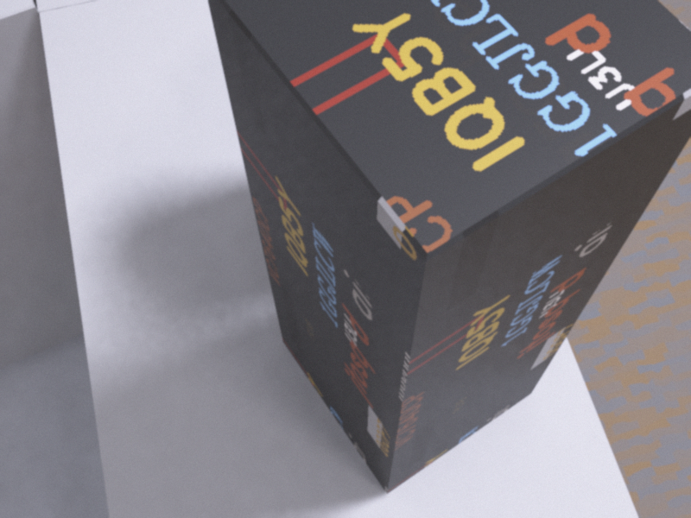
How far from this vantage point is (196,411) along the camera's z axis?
32.8 centimetres

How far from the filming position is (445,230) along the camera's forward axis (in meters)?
0.138

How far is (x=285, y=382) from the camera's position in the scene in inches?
13.11

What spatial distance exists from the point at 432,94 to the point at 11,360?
0.635 metres

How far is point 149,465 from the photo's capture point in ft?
1.049

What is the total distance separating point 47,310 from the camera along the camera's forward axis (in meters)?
0.663

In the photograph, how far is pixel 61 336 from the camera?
708 mm

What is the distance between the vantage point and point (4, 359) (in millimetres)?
698

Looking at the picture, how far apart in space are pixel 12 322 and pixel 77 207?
327mm

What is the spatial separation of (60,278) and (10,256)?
5.5 cm

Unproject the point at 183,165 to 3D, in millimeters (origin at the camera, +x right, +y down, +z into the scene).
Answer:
(-71, -41, 376)

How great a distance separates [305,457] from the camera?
32.0 cm

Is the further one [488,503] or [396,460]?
[488,503]

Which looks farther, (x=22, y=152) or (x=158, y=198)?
(x=22, y=152)

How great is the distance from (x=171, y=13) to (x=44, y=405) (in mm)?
402

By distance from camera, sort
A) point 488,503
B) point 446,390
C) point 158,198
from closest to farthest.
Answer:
point 446,390 → point 488,503 → point 158,198

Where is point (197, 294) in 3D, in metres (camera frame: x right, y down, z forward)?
(-0.060, 0.015, 0.350)

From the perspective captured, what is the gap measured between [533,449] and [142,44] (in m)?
0.253

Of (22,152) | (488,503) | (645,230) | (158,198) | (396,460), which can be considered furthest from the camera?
(645,230)

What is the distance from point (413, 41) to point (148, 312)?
22.0 centimetres

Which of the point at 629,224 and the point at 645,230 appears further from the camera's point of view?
the point at 645,230

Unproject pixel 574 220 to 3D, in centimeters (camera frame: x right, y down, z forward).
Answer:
(4.5, -0.8, 17.0)

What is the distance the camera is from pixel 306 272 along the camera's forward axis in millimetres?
225
